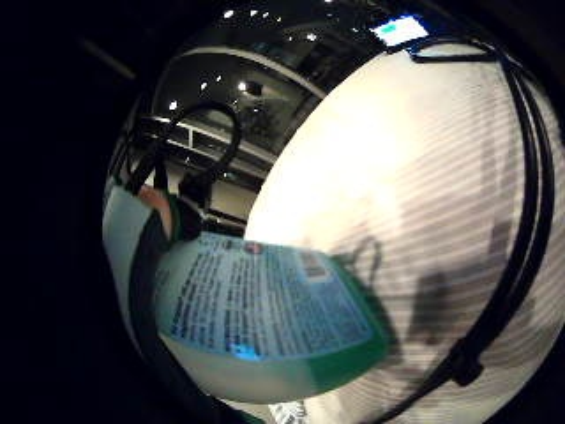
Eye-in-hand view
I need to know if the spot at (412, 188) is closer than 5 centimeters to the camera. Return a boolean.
False
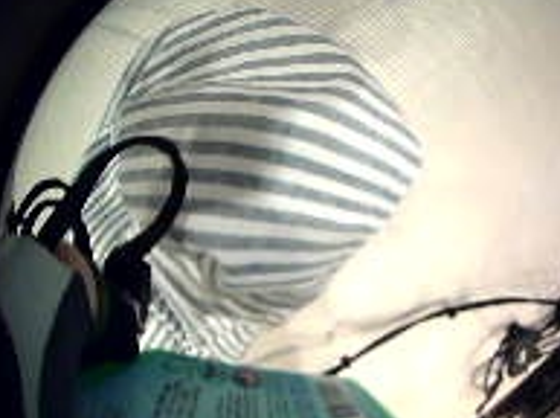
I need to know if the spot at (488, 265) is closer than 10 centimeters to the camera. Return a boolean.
False
